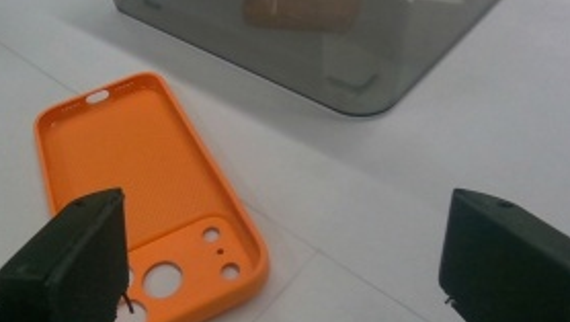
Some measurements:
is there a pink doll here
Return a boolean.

False

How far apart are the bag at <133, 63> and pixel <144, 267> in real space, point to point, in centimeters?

Bag not visible.

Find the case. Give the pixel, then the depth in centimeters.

<138, 185>, 20.5 centimetres

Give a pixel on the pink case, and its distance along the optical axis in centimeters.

Can't see any pink case.

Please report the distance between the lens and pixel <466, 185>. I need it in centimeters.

19.8

